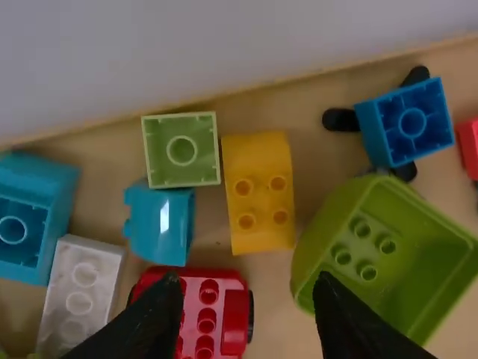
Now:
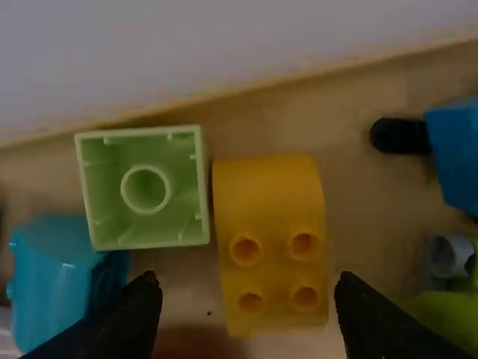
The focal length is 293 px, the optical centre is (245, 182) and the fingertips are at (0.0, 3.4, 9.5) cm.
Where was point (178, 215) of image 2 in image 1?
[202, 167]
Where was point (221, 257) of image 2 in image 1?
[227, 194]
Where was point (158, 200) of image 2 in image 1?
[189, 157]
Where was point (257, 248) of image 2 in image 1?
[249, 186]
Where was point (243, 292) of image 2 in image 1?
[242, 215]
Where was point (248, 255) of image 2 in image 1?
[244, 190]
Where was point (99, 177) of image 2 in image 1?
[153, 143]
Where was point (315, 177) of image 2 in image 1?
[285, 144]
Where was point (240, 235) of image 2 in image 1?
[239, 178]
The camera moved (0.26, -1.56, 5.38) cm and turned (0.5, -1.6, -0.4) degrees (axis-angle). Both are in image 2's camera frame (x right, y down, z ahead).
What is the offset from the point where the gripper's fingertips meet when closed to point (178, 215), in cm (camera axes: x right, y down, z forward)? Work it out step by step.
In image 1: (202, 167)
Lens distortion: small
Corrected for the turn = (202, 167) rotated by (-0.5, 1.6, 0.4) degrees = (210, 169)
Shift in y = 169 - 215 = -46 px
Pixels from centre = 169 - 182 = -13 px
Depth = (focal length * move down - pixels from centre * move ahead) / shift = (293 * (-1.56) - (-13) * 5.38) / (-46) = (-457.08 - (-69.94)) / (-46) = -387.14 / (-46) = 8.4 cm
Right of the camera = (x - centre x) * depth / focal length = (178 - 245) * 8.4 / 293 = -1.9 cm
Down from the camera = (y - centre y) * depth / focal length = (215 - 182) * 8.4 / 293 = 0.9 cm
Offset = (right, down, depth) - fingertips = (-1.9, 0.9, 8.4) - (0.0, 3.4, 9.5) = (-1.9, -2.5, -1.1) cm
Would closing now pinch that exact spot? no
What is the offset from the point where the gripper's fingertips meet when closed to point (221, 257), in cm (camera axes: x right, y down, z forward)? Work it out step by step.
In image 1: (227, 194)
Lens distortion: small
Corrected for the turn = (227, 194) rotated by (-0.5, 1.6, 0.4) degrees = (235, 196)
Shift in y = 196 - 257 = -61 px
Pixels from centre = 196 - 182 = 14 px
Depth = (focal length * move down - pixels from centre * move ahead) / shift = (293 * (-1.56) - 14 * 5.38) / (-61) = (-457.08 - 75.32) / (-61) = -532.4 / (-61) = 8.7 cm
Right of the camera = (x - centre x) * depth / focal length = (221 - 245) * 8.7 / 293 = -0.7 cm
Down from the camera = (y - centre y) * depth / focal length = (257 - 182) * 8.7 / 293 = 2.2 cm
Offset = (right, down, depth) - fingertips = (-0.7, 2.2, 8.7) - (0.0, 3.4, 9.5) = (-0.7, -1.2, -0.8) cm
Would closing now pinch that exact spot? maybe
